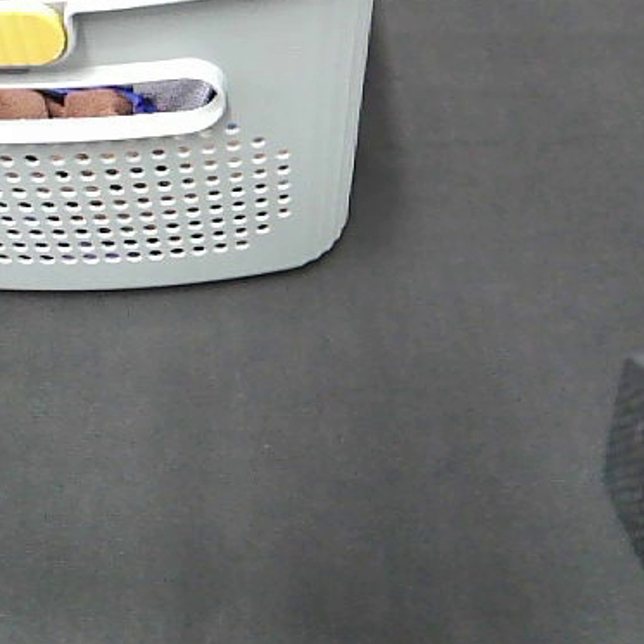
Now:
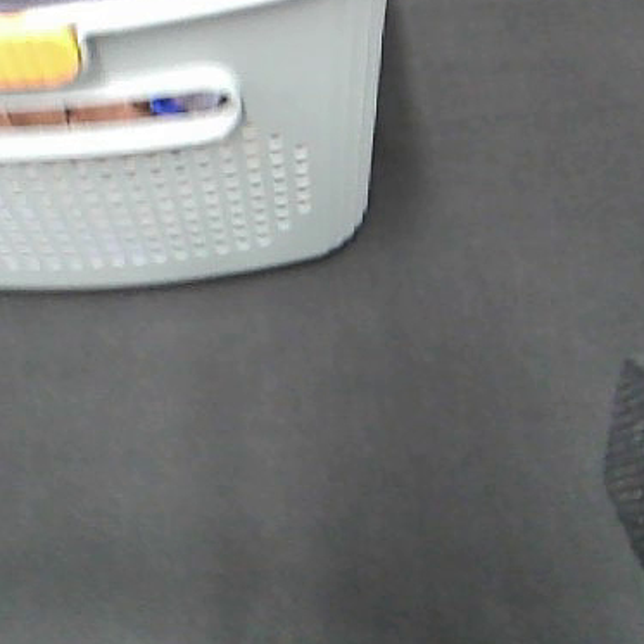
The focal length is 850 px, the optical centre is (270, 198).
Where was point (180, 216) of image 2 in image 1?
[158, 215]
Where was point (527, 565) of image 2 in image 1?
[497, 582]
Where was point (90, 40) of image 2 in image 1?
[77, 18]
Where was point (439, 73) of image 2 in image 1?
[422, 97]
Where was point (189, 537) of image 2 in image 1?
[151, 545]
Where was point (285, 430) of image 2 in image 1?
[256, 439]
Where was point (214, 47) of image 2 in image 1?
[201, 36]
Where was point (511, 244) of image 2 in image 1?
[489, 263]
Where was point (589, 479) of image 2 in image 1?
[562, 496]
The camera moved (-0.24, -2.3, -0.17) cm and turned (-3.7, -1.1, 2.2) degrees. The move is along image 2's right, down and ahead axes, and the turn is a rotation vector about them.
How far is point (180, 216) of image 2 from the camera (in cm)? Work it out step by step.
Same point in image 1: (158, 215)
Lens distortion: small
With the camera's turn undone = (158, 215) rotated by (3.7, 1.1, -2.2) degrees = (174, 164)
Shift in y = 164 - 216 = -52 px
Pixels from centre = 164 - 198 = -34 px
Depth = (focal length · move down - pixels from centre · move ahead) / shift = (850 · (-2.3) - (-34) · (-0.17)) / (-52) = (-1955 - 5.78) / (-52) = -1960.78 / (-52) = 37.7 cm
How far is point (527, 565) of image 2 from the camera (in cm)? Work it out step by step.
Same point in image 1: (497, 582)
Lens distortion: small
With the camera's turn undone = (497, 582) rotated by (3.7, 1.1, -2.2) degrees = (522, 511)
Shift in y = 511 - 565 = -54 px
Pixels from centre = 511 - 198 = 313 px
Depth = (focal length · move down - pixels from centre · move ahead) / shift = (850 · (-2.3) - 313 · (-0.17)) / (-54) = (-1955 - (-53.21)) / (-54) = -1901.79 / (-54) = 35.2 cm
